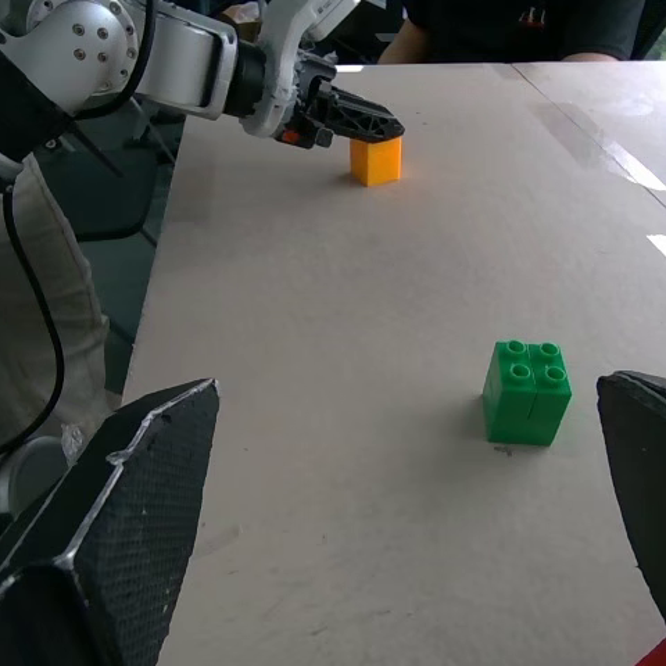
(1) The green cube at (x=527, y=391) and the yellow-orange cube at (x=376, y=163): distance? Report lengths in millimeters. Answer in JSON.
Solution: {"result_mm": 256}
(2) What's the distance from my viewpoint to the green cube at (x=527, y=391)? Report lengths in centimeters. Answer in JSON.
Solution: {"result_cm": 22.8}
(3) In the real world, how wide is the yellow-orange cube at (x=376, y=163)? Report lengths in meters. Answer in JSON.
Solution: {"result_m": 0.038}
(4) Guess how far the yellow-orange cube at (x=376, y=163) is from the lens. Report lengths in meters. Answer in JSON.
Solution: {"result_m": 0.422}
